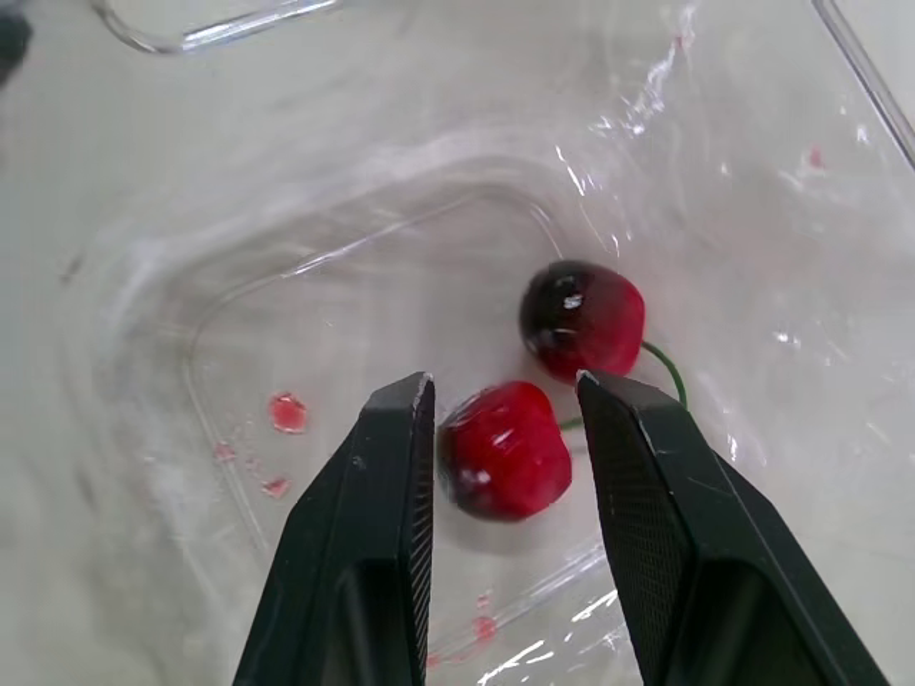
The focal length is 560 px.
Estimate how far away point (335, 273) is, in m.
0.143
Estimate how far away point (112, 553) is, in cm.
12.5
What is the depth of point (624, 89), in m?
0.164
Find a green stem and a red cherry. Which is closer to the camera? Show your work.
Green stem: at (652, 349), depth ≈ 15.2 cm
Red cherry: at (506, 460), depth ≈ 11.3 cm
Compare the depths: 11.3 < 15.2
Answer: red cherry
